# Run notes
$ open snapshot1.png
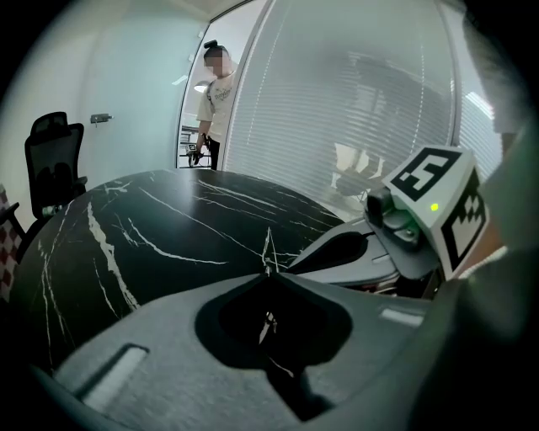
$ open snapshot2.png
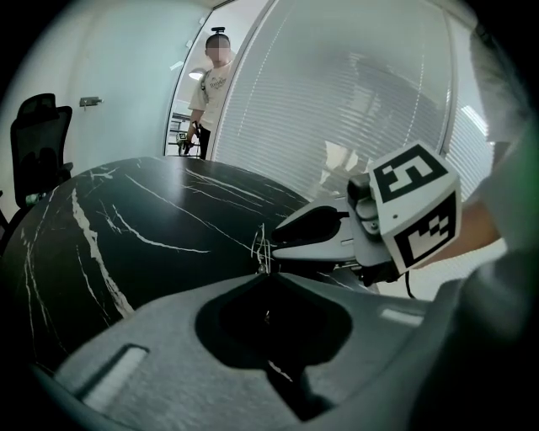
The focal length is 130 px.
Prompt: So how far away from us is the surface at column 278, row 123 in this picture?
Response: 53.3 centimeters.

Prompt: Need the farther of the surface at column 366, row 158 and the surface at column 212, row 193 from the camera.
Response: The surface at column 366, row 158.

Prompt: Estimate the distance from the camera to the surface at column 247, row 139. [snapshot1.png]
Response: 67.4 centimeters.

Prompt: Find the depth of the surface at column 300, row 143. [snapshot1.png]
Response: 53.3 centimeters.

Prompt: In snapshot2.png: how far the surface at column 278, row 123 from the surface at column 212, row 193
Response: 48.9 centimeters.

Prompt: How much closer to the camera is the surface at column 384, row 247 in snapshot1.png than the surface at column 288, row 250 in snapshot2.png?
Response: 5.8 centimeters.

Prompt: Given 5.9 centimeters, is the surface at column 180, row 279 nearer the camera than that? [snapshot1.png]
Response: No.

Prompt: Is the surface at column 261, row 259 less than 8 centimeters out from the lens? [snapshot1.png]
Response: No.

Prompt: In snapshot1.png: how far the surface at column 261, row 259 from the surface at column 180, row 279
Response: 11.2 centimeters.

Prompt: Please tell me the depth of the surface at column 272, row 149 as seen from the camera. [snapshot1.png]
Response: 61.3 centimeters.

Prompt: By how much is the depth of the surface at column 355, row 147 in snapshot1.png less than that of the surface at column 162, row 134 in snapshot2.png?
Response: 63.3 centimeters.

